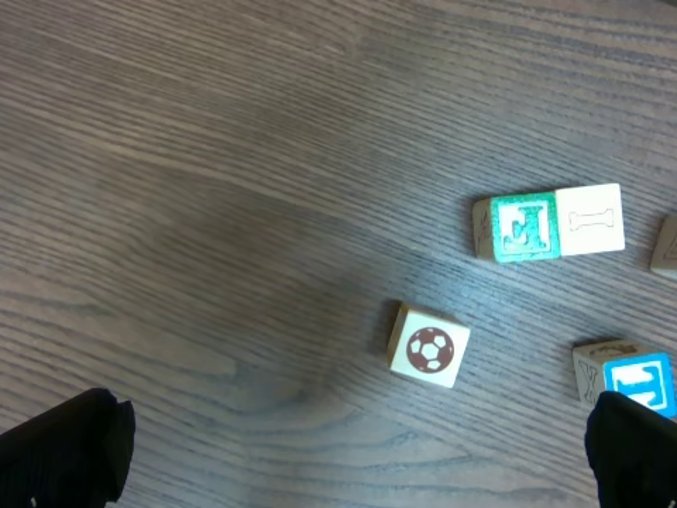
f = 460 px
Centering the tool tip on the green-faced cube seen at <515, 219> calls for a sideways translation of 3 inches to the right.
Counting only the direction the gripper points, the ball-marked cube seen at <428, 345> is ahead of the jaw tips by 4 inches.
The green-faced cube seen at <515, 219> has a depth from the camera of 8 inches.
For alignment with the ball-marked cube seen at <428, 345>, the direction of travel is right.
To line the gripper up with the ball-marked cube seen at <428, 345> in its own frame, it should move 2 inches to the right and 2 inches down.
